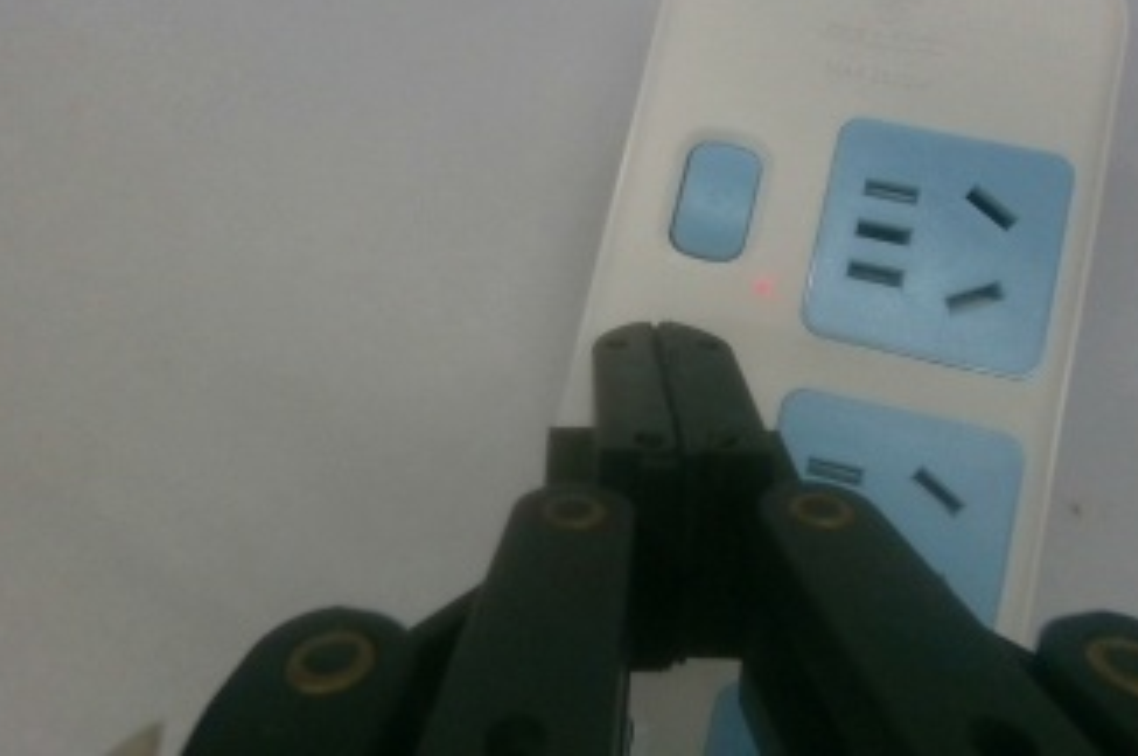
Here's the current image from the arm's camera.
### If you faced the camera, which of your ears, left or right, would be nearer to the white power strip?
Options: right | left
left

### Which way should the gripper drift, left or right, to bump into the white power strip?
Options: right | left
right

